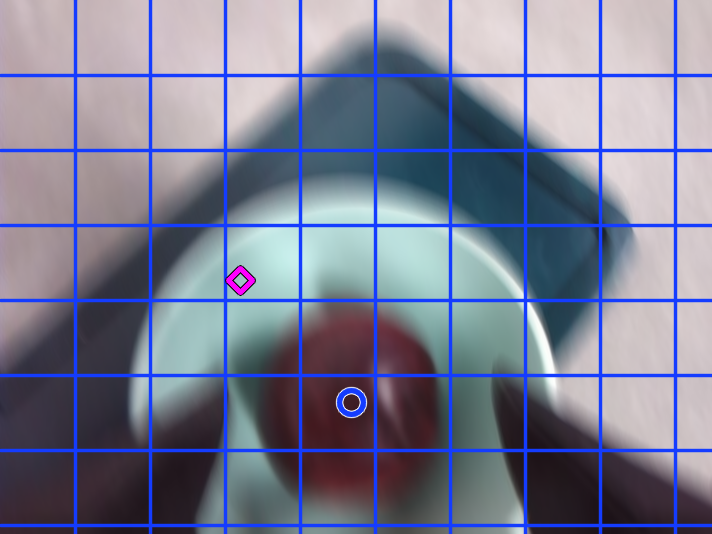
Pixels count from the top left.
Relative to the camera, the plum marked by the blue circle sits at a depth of 15.1 centimetres.
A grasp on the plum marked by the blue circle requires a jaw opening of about 5.8 centimetres.
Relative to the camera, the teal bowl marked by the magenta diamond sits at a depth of 17.5 centimetres.
